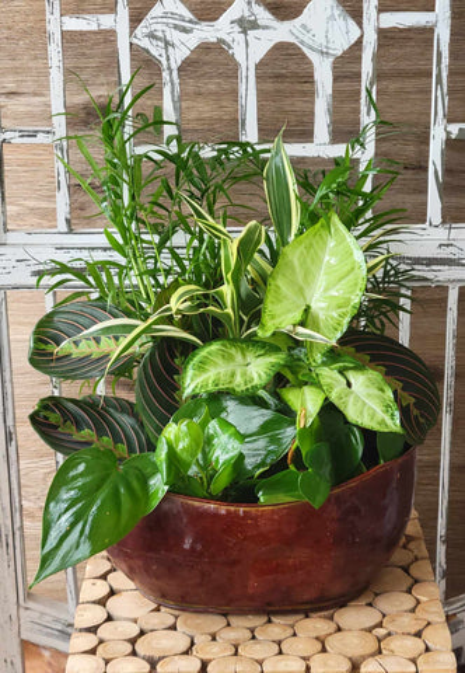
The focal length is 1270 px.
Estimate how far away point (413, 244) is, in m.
1.536
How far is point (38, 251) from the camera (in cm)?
154.5
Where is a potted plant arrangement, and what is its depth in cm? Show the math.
Location: (231, 382)
Opposite edges: (214, 154), (248, 609)
Size in the image = √((248 − 214)² + (609 − 154)²) = 456 px
True size ≈ 40.2 cm
Distance from the camera = focal length × true size ÷ size in the image = 1270 × 40.2 ÷ 456 = 112.0 cm
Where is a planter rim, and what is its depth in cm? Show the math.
Location: (293, 502)
Opposite edges: (164, 497), (413, 452)
Size in the image = √((413 − 164)² + (497 − 452)²) = 253 px
True size ≈ 21.9 cm
Distance from the camera = focal length × true size ÷ size in the image = 1270 × 21.9 ÷ 253 = 109.9 cm
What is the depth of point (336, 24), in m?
1.489
